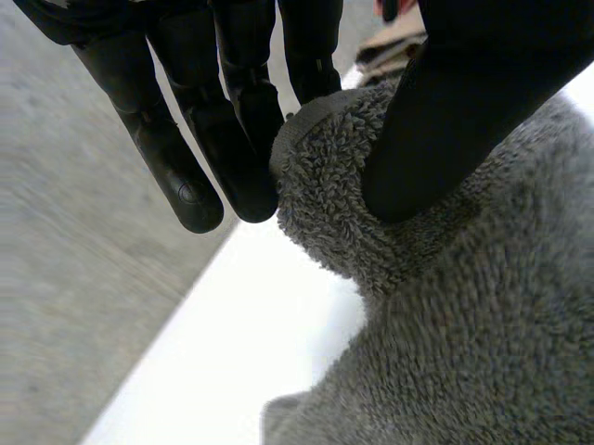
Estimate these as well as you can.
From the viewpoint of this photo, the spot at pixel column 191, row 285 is 62 centimetres away.
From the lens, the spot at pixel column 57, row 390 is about 51 centimetres away.
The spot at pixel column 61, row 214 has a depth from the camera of 52 centimetres.
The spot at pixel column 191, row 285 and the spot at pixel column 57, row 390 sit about 23 centimetres from each other.
